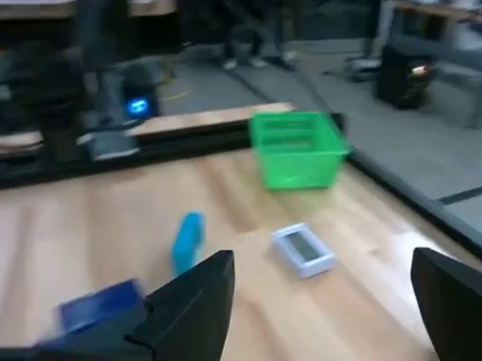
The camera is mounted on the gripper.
Taken left-right from the claw, the white charger block is located 0.4 inches left.
Ignoring sideways offset, the white charger block is ahead of the fingertips along the tool axis by 9.8 inches.
